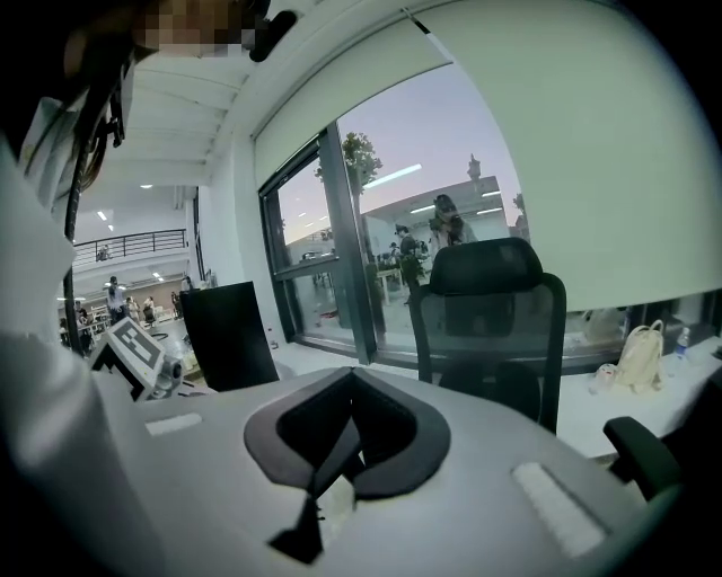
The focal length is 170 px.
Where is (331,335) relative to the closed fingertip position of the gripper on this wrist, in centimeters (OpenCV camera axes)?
(-22.2, 36.5, 126.4)

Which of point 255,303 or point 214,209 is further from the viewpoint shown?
point 214,209

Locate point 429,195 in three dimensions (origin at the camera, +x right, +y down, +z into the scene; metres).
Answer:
(0.327, -0.416, 0.704)

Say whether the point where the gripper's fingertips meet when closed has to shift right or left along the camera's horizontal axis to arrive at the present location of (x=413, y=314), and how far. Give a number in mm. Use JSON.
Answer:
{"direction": "right", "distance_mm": 207}

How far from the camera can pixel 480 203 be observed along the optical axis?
1.902 ft

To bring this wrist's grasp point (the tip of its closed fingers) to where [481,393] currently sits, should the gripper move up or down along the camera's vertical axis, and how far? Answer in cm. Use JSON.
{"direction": "down", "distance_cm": 27.1}

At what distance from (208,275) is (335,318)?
2370mm

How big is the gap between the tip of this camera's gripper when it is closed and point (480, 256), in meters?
0.571

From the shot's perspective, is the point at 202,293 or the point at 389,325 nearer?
the point at 202,293

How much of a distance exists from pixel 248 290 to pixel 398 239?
876 millimetres

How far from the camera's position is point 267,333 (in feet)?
4.766

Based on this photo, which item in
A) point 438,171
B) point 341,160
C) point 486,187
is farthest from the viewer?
point 341,160

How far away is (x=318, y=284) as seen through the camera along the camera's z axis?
133.4 cm

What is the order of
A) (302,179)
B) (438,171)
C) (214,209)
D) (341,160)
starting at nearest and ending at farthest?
(438,171)
(341,160)
(302,179)
(214,209)

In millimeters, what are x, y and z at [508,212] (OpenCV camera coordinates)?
(588, -286, 513)

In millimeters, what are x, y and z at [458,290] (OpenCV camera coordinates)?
(336, 18, 526)

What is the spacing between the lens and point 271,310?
1511 millimetres

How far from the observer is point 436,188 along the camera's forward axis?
67.5 cm

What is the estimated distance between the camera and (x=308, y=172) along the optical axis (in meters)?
1.086

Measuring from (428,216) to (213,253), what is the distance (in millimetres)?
2548

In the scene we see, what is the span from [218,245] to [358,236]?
1813 millimetres

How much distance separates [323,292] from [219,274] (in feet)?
5.259

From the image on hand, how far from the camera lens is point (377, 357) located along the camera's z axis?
1025 mm

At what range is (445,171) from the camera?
625 millimetres

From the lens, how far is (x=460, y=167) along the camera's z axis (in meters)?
0.576

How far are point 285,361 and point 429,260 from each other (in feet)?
4.090

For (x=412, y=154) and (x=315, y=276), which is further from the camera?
(x=315, y=276)
